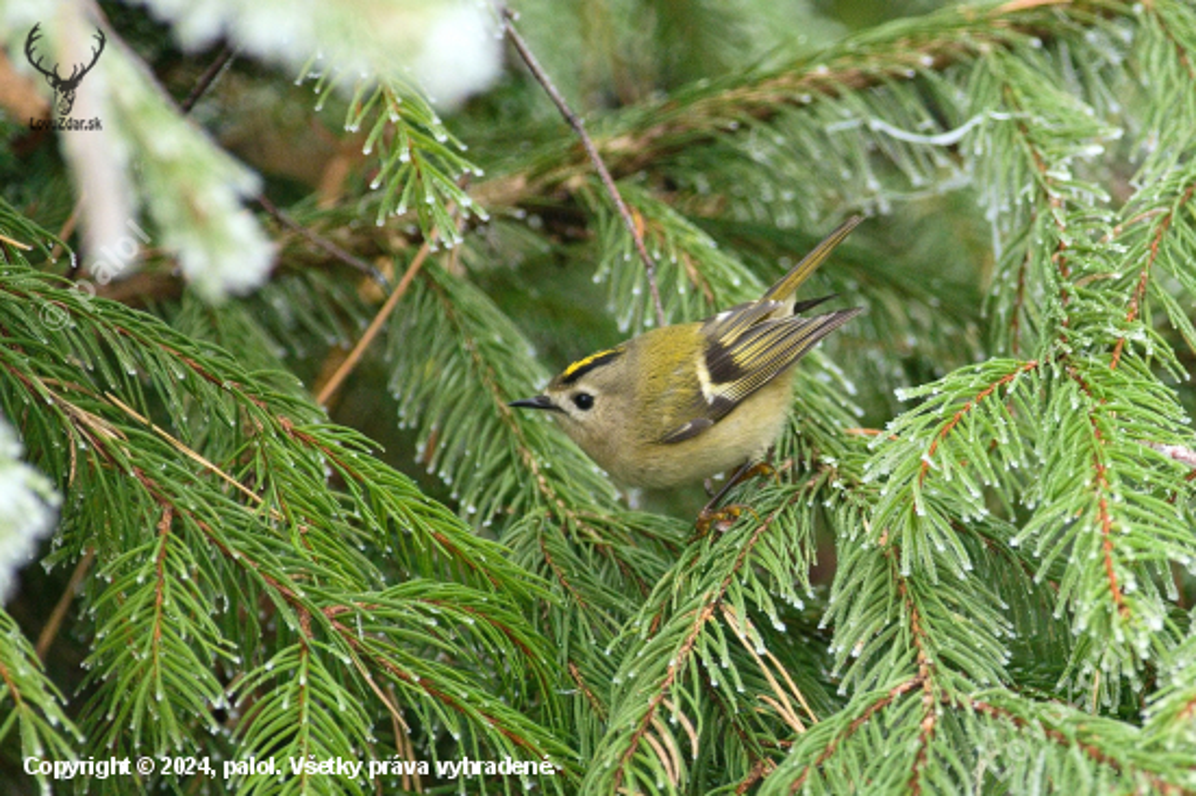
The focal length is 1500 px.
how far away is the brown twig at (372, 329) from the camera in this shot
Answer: 33.2 centimetres
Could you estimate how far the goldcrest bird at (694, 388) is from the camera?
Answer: 36.3 centimetres
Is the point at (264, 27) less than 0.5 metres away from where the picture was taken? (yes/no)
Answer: yes
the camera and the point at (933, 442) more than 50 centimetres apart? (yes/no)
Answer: no
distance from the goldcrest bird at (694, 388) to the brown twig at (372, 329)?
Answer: 8.0 centimetres
